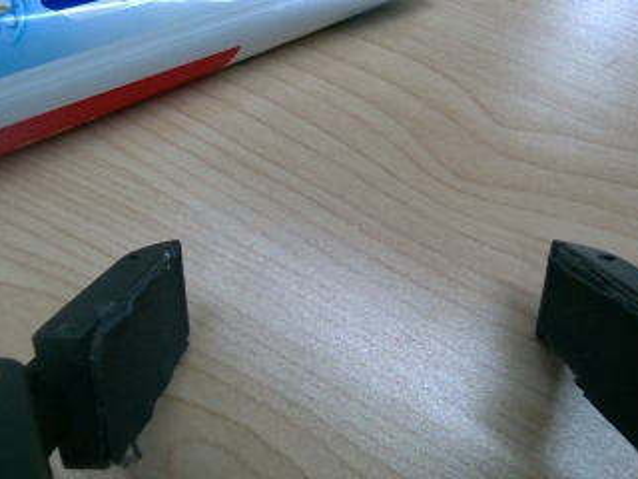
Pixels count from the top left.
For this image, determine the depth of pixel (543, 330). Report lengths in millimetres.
About 96 millimetres.
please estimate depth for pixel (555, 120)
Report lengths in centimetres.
About 13.2 centimetres.
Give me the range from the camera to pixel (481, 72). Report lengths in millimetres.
About 142 millimetres.
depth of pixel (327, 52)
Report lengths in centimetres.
About 14.7 centimetres.
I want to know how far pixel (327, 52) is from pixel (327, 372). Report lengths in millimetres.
About 106 millimetres.
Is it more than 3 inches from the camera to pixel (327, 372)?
Yes.
